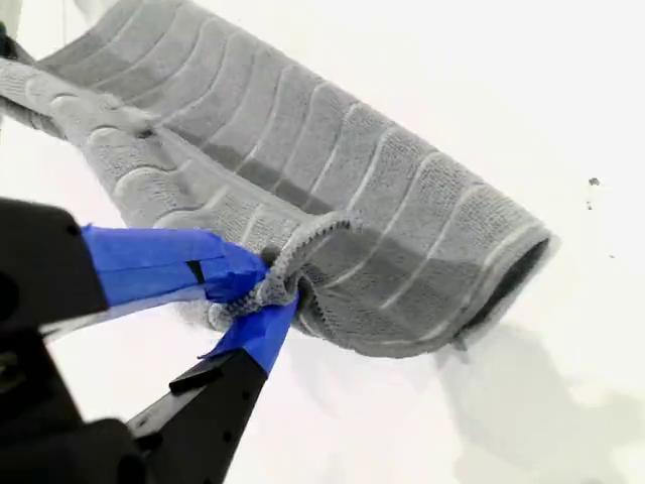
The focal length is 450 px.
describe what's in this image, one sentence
A black gripper with blue-taped fingers is pinching the edge of a grey ribbed towel on a white surface.
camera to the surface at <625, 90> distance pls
16.5 centimetres
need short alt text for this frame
Gripper pinching a grey striped towel
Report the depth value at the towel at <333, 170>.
21.4 centimetres
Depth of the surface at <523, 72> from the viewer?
18.6 centimetres
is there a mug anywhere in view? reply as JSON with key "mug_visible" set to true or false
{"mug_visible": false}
